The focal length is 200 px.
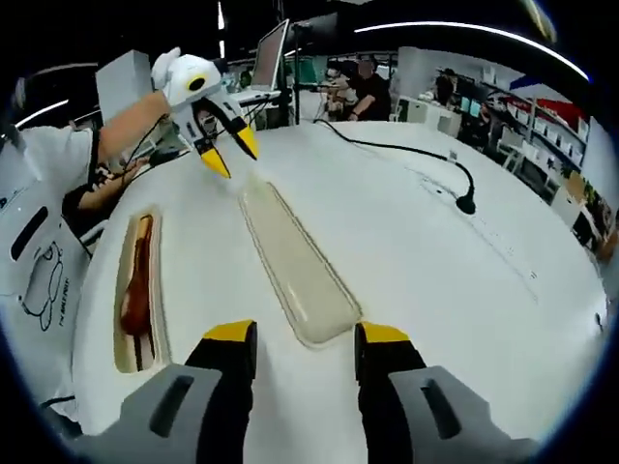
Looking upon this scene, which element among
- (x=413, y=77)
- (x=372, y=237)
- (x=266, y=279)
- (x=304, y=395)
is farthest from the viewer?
(x=413, y=77)

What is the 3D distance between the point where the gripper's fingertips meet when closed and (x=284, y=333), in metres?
0.039

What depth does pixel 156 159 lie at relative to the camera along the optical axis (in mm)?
437

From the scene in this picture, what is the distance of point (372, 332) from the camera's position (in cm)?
9.4

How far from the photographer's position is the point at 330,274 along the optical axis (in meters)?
0.182

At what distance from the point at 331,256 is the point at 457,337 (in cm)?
14.8

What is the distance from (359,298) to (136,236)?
276mm

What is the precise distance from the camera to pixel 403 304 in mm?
155

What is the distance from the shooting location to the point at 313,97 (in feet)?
5.276

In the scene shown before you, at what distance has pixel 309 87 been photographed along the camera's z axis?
56.66 inches

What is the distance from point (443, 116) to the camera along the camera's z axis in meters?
2.376

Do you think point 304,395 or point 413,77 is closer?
point 304,395

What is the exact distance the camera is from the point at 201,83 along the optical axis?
0.179m

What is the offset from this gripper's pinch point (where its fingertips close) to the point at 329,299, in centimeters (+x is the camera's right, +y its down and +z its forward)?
(0.7, 0.1, 3.6)

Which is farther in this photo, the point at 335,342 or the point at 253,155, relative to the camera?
the point at 253,155

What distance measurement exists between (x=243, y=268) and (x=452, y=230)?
26.2 centimetres

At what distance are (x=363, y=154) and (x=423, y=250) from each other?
279mm

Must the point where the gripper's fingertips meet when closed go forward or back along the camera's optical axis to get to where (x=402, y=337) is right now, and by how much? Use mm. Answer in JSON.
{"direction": "back", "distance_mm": 46}

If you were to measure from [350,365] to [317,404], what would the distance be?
0.123 feet

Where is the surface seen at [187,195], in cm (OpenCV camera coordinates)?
(-20.0, -6.0, 29.6)

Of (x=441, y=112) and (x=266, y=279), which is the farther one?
(x=441, y=112)

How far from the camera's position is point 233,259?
197 millimetres

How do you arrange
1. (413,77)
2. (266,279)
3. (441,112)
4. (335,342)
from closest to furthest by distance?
(335,342) < (266,279) < (441,112) < (413,77)

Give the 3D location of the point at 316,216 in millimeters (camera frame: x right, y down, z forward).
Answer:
(12, -19, 246)

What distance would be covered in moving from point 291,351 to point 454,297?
158 millimetres

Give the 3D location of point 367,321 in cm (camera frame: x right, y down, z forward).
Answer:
(4.8, 7.2, 14.6)

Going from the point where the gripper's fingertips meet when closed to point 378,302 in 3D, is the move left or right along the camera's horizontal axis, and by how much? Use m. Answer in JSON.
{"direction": "right", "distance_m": 0.050}
